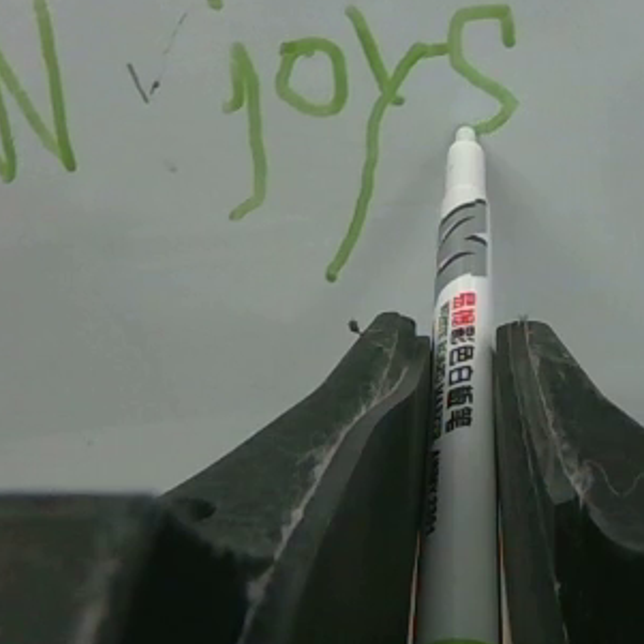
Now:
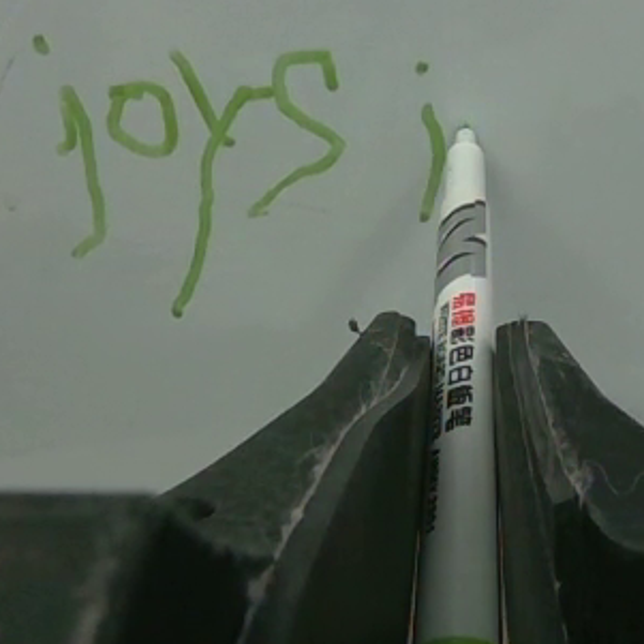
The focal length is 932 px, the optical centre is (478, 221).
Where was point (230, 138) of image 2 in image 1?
[399, 96]
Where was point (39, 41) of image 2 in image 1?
out of view
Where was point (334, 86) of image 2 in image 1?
[511, 43]
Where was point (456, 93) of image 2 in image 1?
[637, 49]
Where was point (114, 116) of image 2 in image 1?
[283, 74]
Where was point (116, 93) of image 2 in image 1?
[287, 50]
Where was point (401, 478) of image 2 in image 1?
on the gripper
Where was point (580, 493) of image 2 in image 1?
on the gripper
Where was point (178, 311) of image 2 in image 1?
[333, 275]
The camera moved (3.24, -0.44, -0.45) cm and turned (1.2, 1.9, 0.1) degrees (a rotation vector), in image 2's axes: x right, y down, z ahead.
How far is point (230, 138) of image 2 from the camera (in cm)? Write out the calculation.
In image 1: (399, 96)
Lens distortion: small
Without the rotation = (399, 96) rotated by (-1.2, -1.9, -0.1) degrees = (368, 116)
Parallax in x = 368 - 230 = 138 px
Pixels from centre = 368 - 478 = -110 px
Depth = (focal length · move right - pixels from centre · move ahead) / parallax = (932 · 3.24 - (-110) · (-0.45)) / 138 = (3019.68 - 49.5) / 138 = 2970.18 / 138 = 21.5 cm
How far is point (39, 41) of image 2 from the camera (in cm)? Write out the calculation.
In image 1: out of view, so can't triangulate
Depth ≈ 20.0 cm
